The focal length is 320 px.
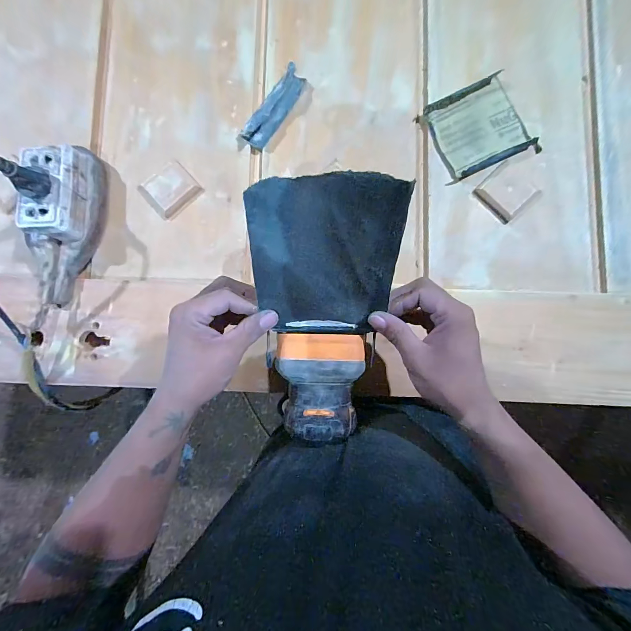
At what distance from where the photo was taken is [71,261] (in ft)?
1.356

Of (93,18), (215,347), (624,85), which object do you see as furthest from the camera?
(93,18)

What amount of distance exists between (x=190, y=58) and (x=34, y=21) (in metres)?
0.244

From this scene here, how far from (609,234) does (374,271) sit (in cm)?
36.1

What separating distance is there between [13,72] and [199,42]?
0.276 m

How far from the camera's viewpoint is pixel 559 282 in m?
0.397

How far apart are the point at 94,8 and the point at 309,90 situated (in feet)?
1.126

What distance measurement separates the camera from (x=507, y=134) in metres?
0.420

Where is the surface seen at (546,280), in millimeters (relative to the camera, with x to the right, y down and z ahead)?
(286, -43, 401)

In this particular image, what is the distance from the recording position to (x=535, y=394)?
383 mm

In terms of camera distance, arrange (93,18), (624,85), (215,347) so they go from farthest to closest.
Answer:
(93,18) → (624,85) → (215,347)

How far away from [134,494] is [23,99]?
57.1 centimetres

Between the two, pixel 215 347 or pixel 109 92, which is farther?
pixel 109 92

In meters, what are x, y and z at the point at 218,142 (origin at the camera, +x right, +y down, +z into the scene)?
(-0.132, -0.235, 0.446)

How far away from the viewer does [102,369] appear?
16.11 inches

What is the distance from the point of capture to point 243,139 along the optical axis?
440 millimetres

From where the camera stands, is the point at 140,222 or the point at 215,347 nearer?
the point at 215,347

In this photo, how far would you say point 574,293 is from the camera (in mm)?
391

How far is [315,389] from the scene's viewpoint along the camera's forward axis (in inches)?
12.12

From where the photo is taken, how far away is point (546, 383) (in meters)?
0.382

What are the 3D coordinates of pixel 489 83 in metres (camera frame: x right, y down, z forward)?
(0.227, -0.302, 0.424)

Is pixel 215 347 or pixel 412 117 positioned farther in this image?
pixel 412 117

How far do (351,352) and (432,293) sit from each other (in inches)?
3.46
